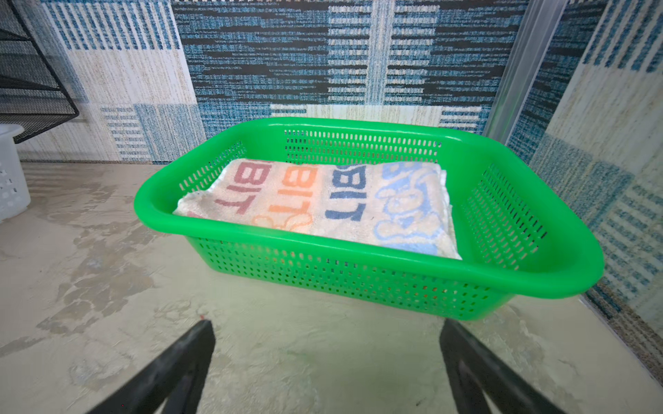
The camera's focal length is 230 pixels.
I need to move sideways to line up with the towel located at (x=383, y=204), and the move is 5.7 cm to the right.
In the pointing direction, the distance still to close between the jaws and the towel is 14.2 cm.
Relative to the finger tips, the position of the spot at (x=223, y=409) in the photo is lower.
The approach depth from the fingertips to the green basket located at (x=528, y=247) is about 10.2 cm.
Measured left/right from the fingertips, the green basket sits 17.7 cm to the right.
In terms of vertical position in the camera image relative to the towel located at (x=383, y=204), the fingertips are further down.
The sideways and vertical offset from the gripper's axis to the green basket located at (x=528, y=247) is 17.7 cm to the right and 3.6 cm down.
